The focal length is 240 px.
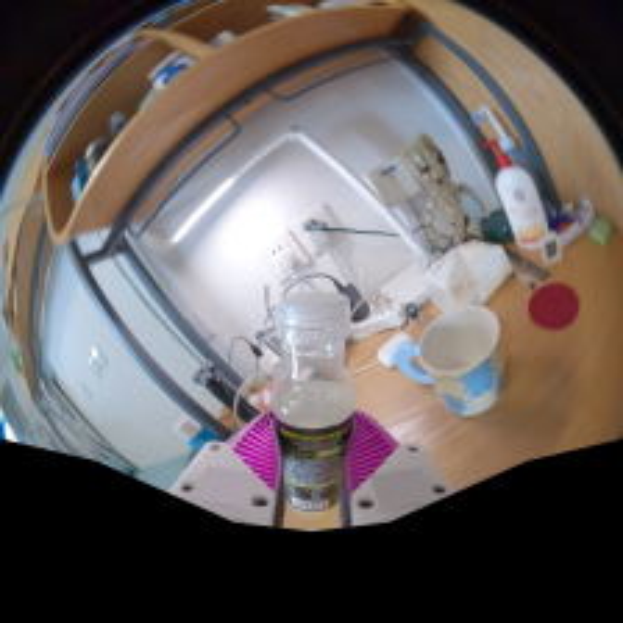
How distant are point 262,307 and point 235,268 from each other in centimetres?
14.6

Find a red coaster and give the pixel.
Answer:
[554, 307]

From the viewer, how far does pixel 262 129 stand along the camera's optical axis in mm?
531

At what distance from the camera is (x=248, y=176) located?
1.948 ft

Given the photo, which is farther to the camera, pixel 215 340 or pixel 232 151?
pixel 215 340

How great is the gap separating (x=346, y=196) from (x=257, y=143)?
0.299 metres

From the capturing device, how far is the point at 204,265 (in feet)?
2.245

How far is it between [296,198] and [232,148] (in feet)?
0.816

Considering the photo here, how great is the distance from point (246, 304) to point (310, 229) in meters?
0.297

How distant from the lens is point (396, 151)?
559 mm

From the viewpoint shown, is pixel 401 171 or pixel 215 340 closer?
pixel 401 171

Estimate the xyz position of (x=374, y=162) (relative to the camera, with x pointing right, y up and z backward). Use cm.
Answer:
(17.2, 41.5, -57.7)

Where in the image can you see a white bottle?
(518, 201)

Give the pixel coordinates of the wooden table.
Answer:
[390,418]

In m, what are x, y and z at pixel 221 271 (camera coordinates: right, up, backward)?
(-0.278, 0.118, -0.693)

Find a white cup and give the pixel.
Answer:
(457, 351)

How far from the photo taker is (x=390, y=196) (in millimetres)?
605

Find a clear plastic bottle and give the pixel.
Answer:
(310, 376)

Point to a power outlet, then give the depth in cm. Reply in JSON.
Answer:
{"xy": [293, 265], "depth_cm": 69.3}

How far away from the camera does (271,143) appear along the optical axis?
554mm

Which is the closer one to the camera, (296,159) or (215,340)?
(296,159)

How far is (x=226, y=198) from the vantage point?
2.017 ft

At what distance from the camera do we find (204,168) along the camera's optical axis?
56.6cm
